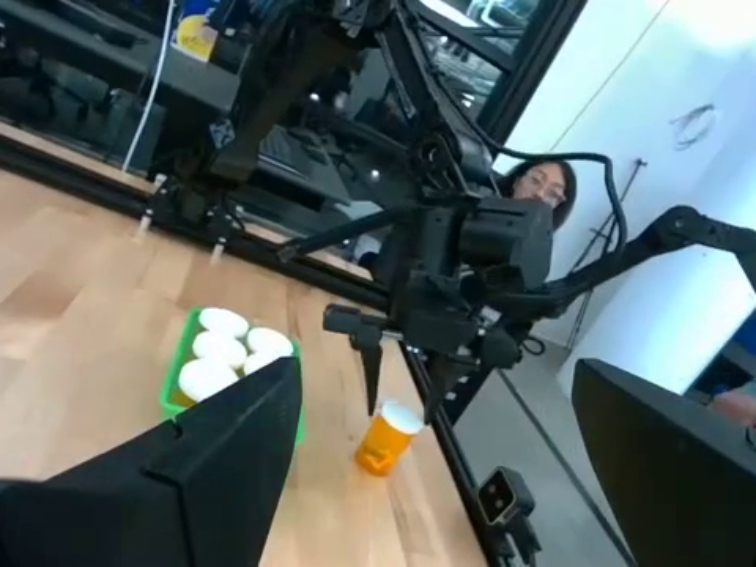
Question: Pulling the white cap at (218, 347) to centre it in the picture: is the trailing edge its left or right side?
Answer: left

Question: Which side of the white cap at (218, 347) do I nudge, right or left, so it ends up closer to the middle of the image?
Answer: left

